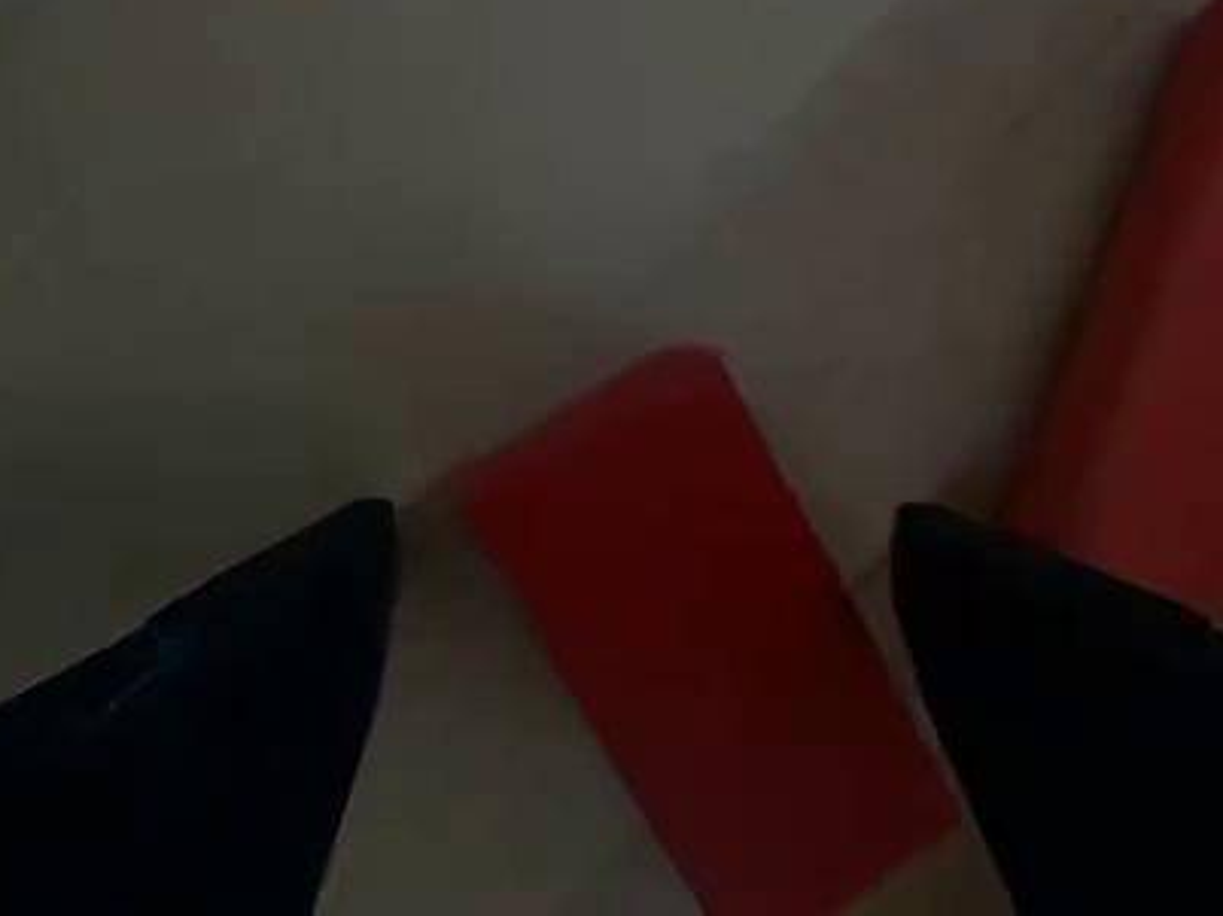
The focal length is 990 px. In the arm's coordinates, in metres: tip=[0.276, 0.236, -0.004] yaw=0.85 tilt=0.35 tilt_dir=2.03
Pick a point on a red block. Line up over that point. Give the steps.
Red block: at (707, 594)
Where the gripper would land: (651, 538)
Error right in the image ≈ 0.002 m
Error up in the image ≈ -0.002 m
Image right, in the arm's axes = (cos(yaw), sin(yaw)) = (cos(0.85), sin(0.85)) = (0.660, 0.751)
Image up, in the arm's axes = (-sin(yaw), cos(yaw)) = (-0.751, 0.660)
Move = error right · image right + error up · image up = 0.002 · (0.660, 0.751) + (-0.002) · (-0.751, 0.660) = (0.003, 0.000) m
Goal = tip + move = (0.276, 0.236) + (0.003, 0.000) = (0.279, 0.236) m
Length of the move = √(0.003² + 0.000²) = 0.003 m
Lined up before moving (within 0.02 m)? 0.003 < 0.02, so yes
